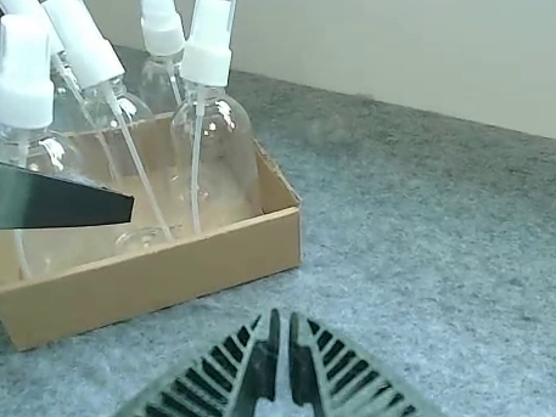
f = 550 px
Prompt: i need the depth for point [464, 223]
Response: That's 334 mm.

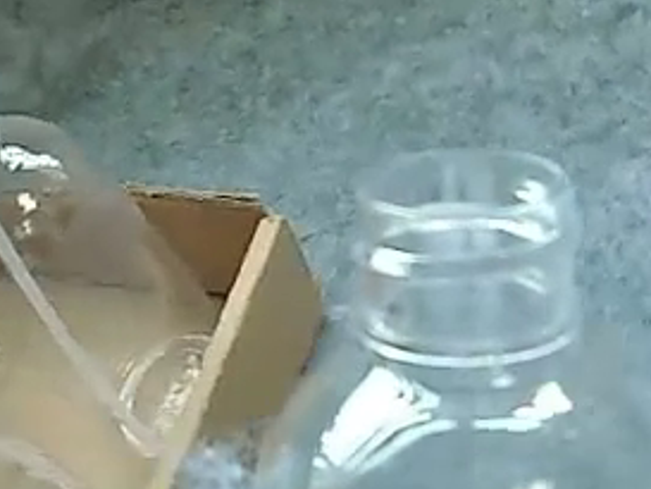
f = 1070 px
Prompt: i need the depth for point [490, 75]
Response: That's 311 mm.

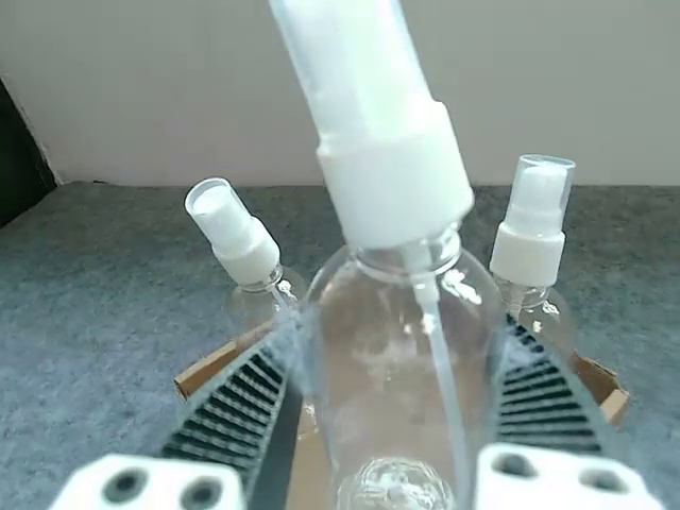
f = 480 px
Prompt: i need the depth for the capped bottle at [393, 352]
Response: That's 102 mm.

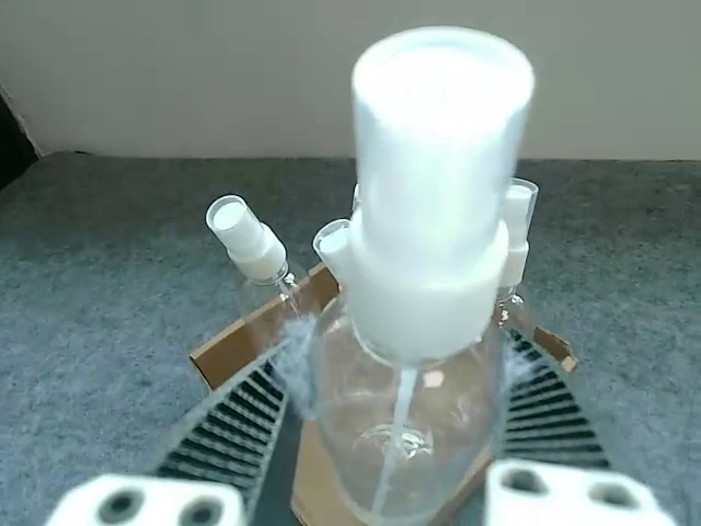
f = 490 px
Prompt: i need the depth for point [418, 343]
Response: That's 83 mm.

